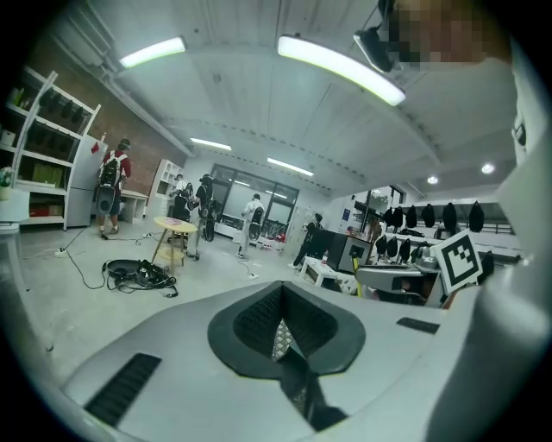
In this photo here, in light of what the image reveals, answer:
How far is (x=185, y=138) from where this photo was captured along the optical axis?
10.576 feet

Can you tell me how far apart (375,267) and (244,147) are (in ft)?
13.071

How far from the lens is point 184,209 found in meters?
2.445

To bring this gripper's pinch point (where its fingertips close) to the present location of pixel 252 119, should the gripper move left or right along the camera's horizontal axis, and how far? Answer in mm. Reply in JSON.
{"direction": "left", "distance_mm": 522}

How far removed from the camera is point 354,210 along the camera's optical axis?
5260 mm

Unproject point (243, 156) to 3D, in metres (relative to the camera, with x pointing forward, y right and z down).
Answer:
(4.040, -1.165, -2.129)

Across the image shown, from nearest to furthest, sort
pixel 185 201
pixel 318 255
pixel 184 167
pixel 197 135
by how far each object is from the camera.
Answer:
pixel 318 255, pixel 185 201, pixel 197 135, pixel 184 167

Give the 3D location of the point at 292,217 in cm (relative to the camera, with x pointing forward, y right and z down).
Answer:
(433.0, 48.3, -6.9)

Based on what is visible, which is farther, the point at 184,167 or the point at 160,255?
the point at 184,167

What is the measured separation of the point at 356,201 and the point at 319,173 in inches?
113.54

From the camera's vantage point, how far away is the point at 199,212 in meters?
2.217

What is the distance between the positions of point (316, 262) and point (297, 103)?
238.2 centimetres

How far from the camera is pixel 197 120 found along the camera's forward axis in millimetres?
2395

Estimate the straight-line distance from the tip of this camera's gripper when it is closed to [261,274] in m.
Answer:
2.588

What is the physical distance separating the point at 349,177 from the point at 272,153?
7.089 feet

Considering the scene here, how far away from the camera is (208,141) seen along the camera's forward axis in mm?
2819

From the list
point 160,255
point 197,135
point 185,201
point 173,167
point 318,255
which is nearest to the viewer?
point 160,255

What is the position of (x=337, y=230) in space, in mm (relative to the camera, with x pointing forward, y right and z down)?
(4883, 2345, 397)

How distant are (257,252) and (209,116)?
3.718 m

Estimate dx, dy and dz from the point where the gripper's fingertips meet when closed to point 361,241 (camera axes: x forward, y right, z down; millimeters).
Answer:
(1391, 1066, 221)

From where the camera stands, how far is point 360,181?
10.071 ft

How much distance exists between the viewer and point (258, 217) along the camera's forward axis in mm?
2995

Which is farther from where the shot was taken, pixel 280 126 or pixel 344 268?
pixel 280 126

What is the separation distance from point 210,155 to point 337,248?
4988mm

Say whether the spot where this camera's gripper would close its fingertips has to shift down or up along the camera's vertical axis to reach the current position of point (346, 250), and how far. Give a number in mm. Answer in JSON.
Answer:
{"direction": "down", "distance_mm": 334}

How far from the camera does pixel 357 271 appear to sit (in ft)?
0.680

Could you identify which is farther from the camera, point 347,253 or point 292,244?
point 292,244
